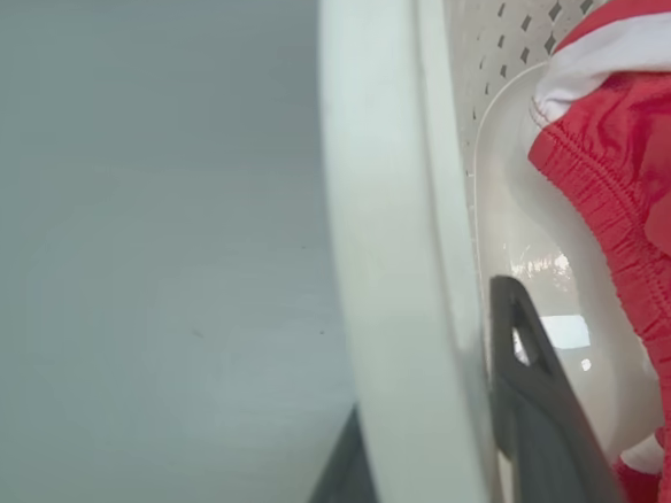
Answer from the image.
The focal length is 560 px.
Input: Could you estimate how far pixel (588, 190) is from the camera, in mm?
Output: 156
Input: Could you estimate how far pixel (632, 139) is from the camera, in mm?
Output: 148
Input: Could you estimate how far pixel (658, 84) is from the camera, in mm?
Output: 145
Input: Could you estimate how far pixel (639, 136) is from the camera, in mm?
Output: 147
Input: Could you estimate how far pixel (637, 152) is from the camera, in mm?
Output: 147
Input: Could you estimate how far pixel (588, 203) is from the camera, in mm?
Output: 156
